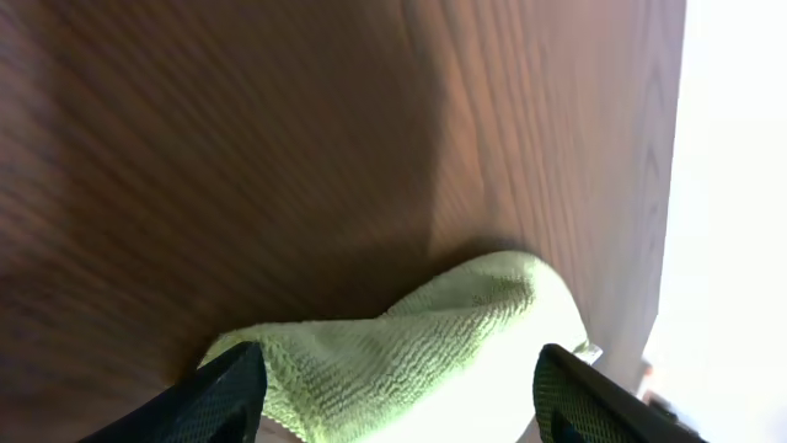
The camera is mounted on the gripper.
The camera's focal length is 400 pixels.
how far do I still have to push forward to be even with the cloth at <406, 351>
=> 3.1 cm.
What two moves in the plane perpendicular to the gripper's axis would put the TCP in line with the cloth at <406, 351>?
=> 0.4 cm to the right / 2.6 cm down.
